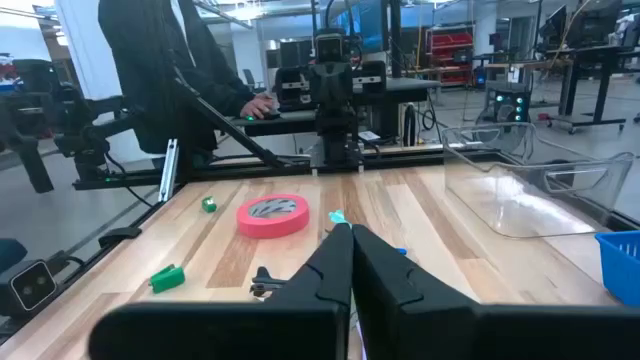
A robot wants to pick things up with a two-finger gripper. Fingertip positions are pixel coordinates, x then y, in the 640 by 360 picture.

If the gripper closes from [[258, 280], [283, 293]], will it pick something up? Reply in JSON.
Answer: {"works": true}

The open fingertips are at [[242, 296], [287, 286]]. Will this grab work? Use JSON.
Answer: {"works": true}

